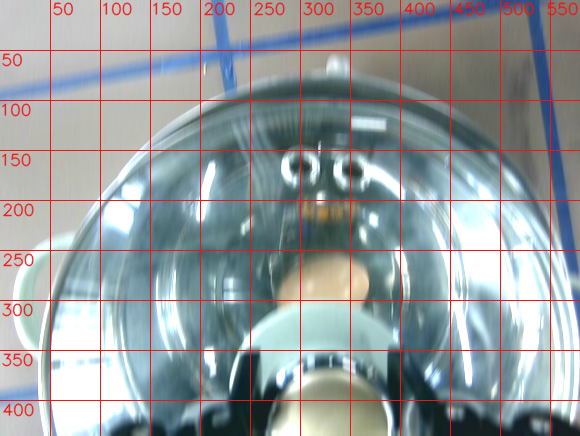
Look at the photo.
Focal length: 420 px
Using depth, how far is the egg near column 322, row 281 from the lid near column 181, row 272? about 85 mm
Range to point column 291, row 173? about 221 mm
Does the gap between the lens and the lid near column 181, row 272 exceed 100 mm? yes
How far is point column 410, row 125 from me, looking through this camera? about 185 mm
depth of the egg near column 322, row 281 about 260 mm
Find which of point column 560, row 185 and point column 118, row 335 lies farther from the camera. point column 560, row 185
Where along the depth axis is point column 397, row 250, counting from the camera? about 250 mm
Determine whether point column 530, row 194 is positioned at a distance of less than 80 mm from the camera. no
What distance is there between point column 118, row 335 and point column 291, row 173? about 119 mm
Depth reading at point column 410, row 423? about 126 mm
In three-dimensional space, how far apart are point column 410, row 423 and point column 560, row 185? about 275 mm
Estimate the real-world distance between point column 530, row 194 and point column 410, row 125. about 58 mm
